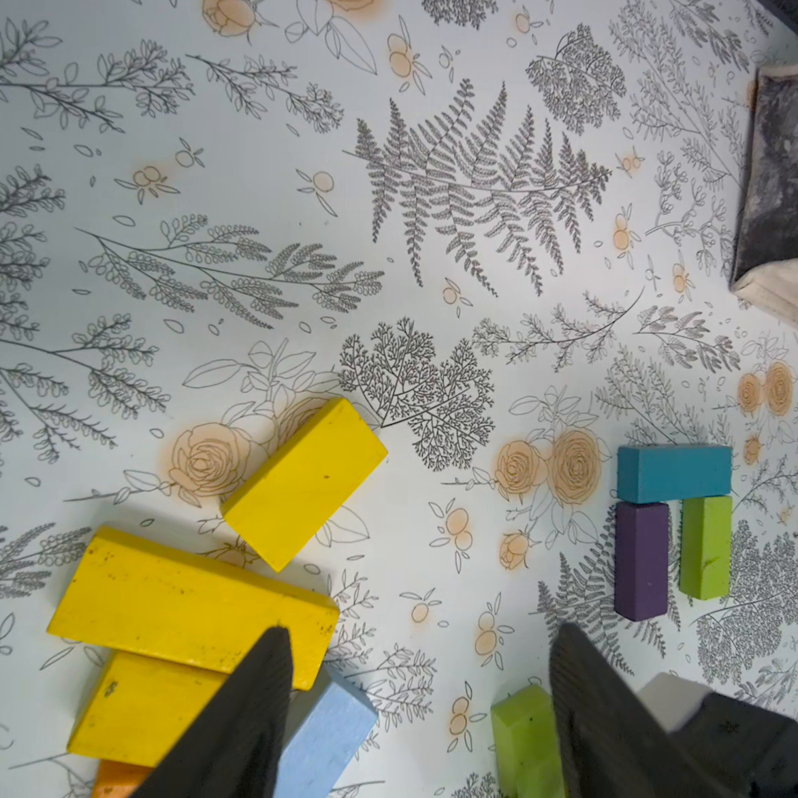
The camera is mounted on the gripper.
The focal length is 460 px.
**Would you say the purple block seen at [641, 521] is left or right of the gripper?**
Right.

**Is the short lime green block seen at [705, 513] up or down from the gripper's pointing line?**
Down.

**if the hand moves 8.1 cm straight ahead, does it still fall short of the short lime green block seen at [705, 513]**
Yep.

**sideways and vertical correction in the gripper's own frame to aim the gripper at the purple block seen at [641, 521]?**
129 mm right and 93 mm down.

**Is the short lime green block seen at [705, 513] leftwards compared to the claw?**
Nope.

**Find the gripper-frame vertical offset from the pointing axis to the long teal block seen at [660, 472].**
75 mm down.

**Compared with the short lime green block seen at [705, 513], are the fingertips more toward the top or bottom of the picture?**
Bottom.

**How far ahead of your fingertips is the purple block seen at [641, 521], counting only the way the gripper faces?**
138 mm.

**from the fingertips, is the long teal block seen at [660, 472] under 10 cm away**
Nope.

